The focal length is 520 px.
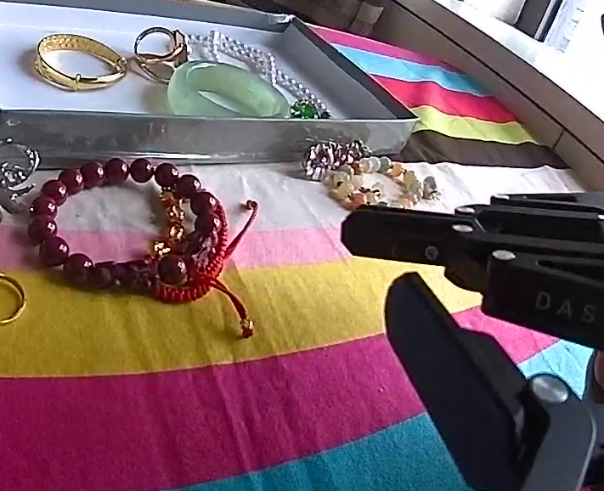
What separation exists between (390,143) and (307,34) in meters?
0.144

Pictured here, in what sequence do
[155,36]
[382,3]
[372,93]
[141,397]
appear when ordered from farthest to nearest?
[382,3] → [372,93] → [155,36] → [141,397]

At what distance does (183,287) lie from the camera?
0.660ft

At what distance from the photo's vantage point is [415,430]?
20.5cm

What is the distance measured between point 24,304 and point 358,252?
0.417 feet

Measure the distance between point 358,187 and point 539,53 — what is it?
2.213ft

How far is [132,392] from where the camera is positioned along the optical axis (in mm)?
164

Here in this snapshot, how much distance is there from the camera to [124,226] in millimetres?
216

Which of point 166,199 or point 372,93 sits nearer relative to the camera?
point 166,199

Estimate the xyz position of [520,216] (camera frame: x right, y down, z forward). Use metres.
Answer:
(0.084, -0.007, 0.189)

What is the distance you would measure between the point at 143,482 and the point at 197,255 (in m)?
0.094

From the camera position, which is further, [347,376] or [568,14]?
[568,14]

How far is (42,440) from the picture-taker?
0.449 ft

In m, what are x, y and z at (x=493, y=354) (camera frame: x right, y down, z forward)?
(0.036, 0.021, 0.091)

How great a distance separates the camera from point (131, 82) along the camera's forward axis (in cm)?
30.1

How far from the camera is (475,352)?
0.091 metres

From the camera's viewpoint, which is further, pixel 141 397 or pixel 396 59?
pixel 396 59

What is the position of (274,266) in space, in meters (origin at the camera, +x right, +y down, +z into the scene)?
(-0.012, 0.010, 0.242)

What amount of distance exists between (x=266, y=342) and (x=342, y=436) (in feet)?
0.160

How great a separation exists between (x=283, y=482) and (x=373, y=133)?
246 mm

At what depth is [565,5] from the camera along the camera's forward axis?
98.6 centimetres

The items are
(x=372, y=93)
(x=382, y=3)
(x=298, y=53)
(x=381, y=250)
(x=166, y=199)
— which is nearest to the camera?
(x=381, y=250)

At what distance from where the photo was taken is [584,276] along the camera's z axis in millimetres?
135
